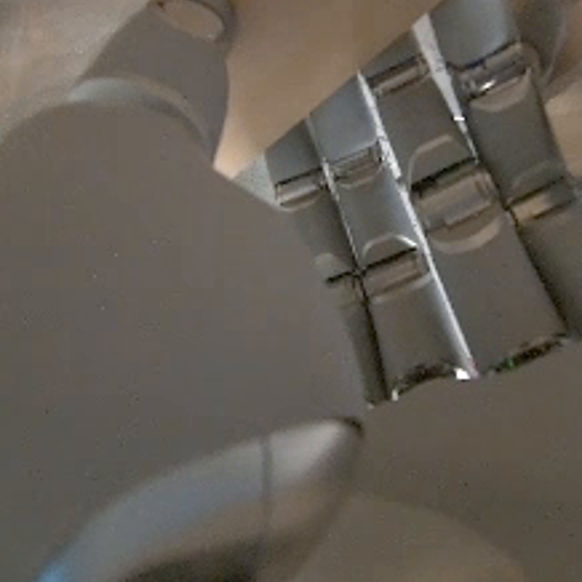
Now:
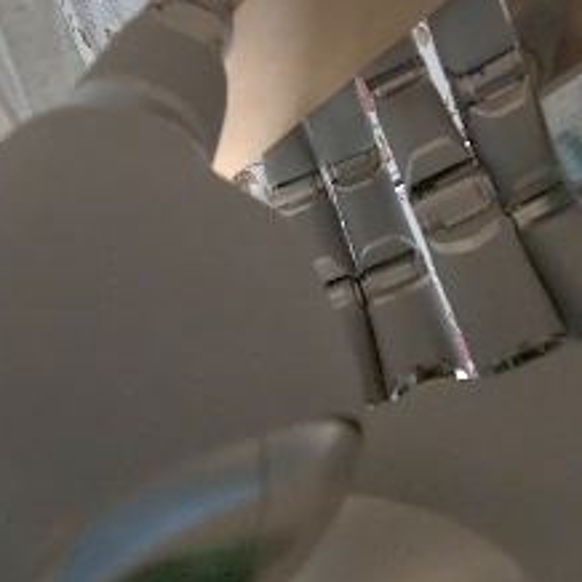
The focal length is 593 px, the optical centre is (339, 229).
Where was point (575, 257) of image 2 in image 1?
on the gripper
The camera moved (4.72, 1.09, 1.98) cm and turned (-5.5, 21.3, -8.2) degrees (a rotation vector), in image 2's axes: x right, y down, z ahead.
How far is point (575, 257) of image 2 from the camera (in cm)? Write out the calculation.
Same point in image 1: it moves with the camera, so can't triangulate
Depth by eye ≈ 10.6 cm
